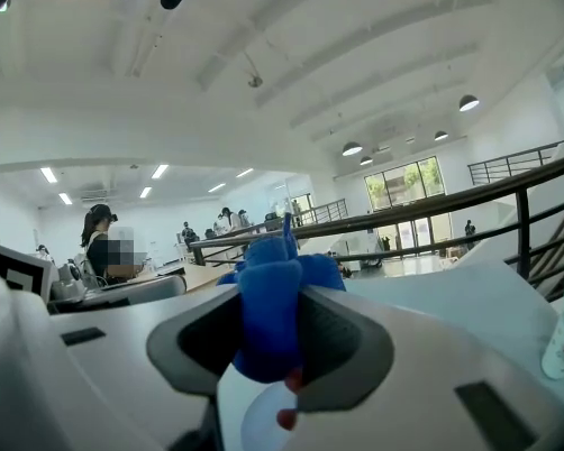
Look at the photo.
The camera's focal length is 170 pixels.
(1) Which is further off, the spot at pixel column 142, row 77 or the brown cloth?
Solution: I can't spot any brown cloth.
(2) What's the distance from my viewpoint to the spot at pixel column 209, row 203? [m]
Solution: ~6.57 meters.
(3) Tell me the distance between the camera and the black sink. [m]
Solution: No black sink in view, so I can't say.
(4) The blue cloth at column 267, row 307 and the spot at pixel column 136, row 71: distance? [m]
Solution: ~3.15 meters.
